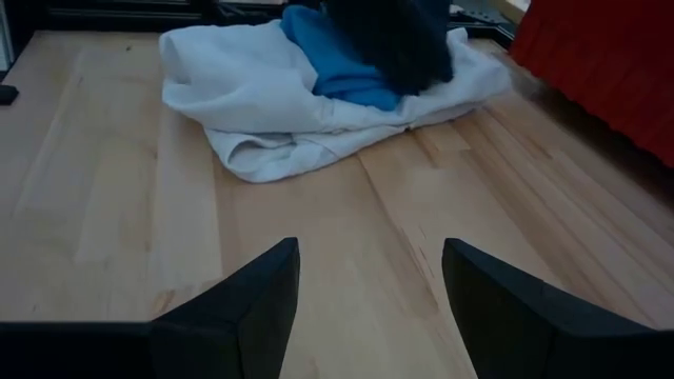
Operator: Horizontal and vertical move so the jaws point at the cloth @ (239, 80)? Measure in centimetres. Answer in a sentence.
Robot: To aim the arm at the cloth @ (239, 80), jog it 9.5cm to the left and 4.2cm up.
Operator: In gripper-forward terms, how far away is the cloth @ (239, 80) from the tips? Measure in centimetres. Answer in a sentence.
Robot: The gripper's remaining advance to be level with the cloth @ (239, 80) is 20.7cm.
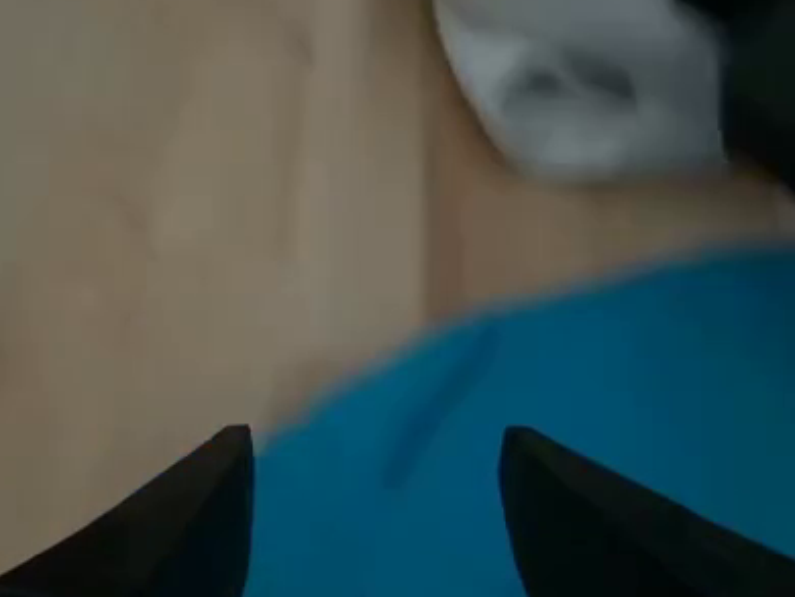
Operator: In gripper-forward terms, how far away is the blue cloth @ (710, 371) from the tips? Measure in centimetres. Answer in a sentence.
Robot: The gripper's remaining advance to be level with the blue cloth @ (710, 371) is 10.0cm.
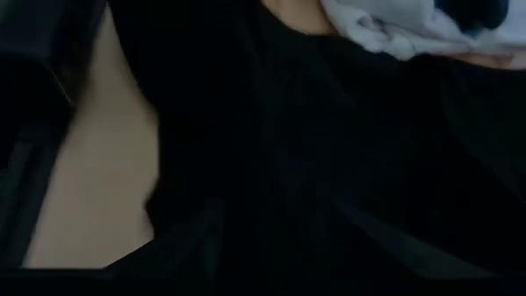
Operator: In gripper-forward terms, how far away is the white cloth @ (400, 27) from the tips? Measure in centimetres. Answer in a sentence.
Robot: The gripper's remaining advance to be level with the white cloth @ (400, 27) is 23.3cm.
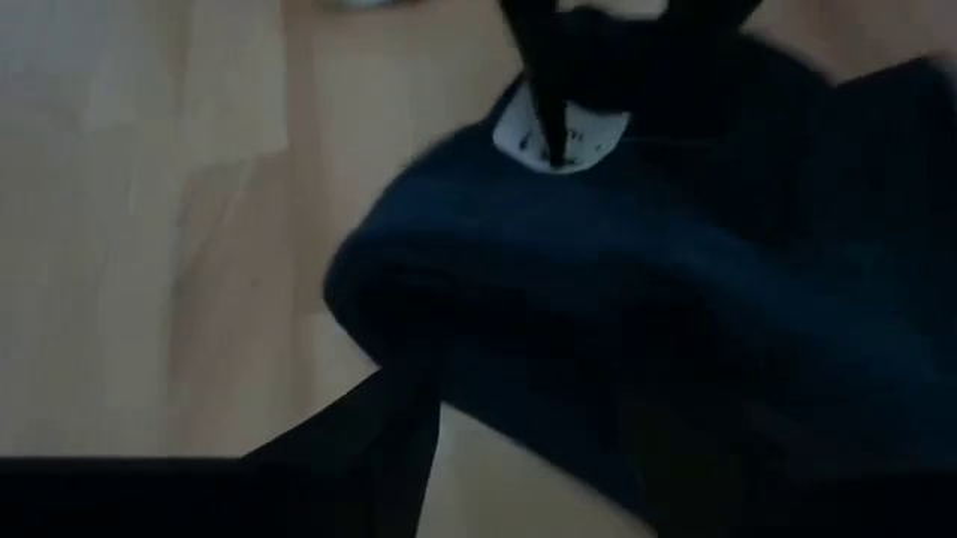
Operator: In gripper-forward terms, how far away is the small white tag @ (595, 129) from the tips? Measure in centimetres. Answer in a sentence.
Robot: The gripper's remaining advance to be level with the small white tag @ (595, 129) is 10.0cm.
